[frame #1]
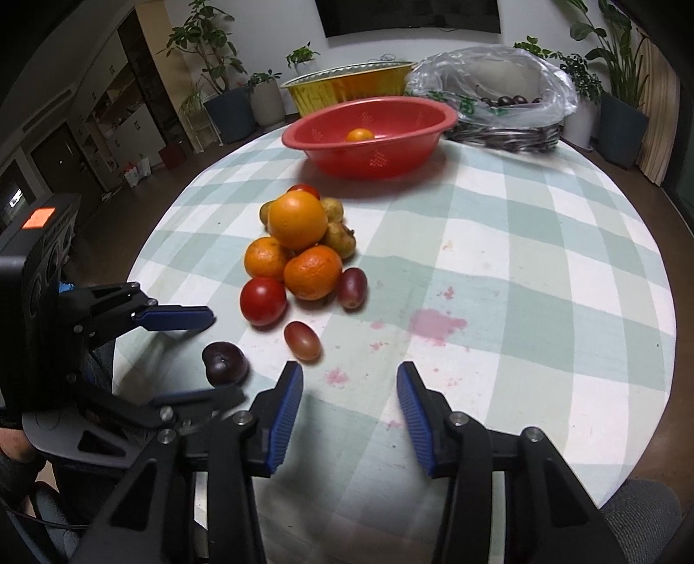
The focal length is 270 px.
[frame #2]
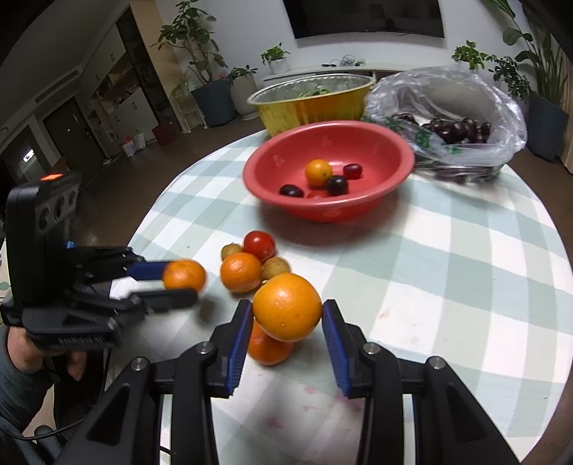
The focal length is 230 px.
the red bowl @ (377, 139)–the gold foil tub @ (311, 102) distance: 0.111 m
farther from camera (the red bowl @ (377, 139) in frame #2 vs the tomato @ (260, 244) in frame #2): the red bowl
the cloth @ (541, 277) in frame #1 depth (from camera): 0.146 m
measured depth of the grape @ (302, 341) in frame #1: 0.139 m
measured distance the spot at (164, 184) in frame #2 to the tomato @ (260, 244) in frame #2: 1.829 m
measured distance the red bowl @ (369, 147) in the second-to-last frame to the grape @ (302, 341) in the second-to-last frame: 0.159 m
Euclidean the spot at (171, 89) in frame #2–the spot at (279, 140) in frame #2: 2.904 m
